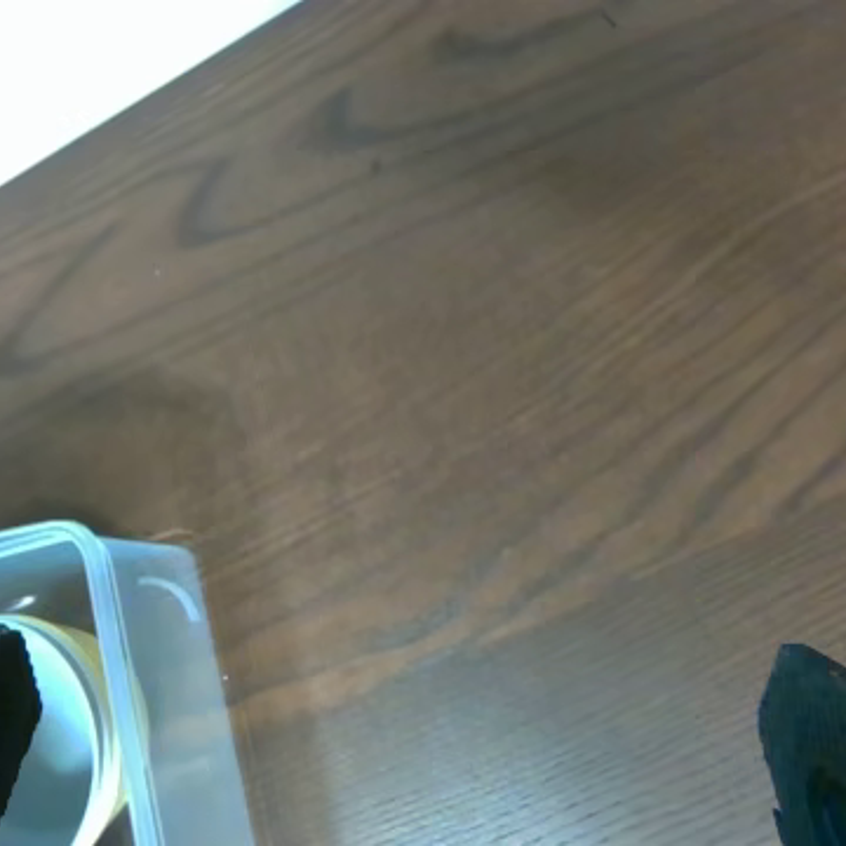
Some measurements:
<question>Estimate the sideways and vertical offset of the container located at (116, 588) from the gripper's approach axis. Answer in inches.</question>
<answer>left by 4.1in, down by 4.3in</answer>
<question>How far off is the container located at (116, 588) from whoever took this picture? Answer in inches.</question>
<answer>11.4in</answer>
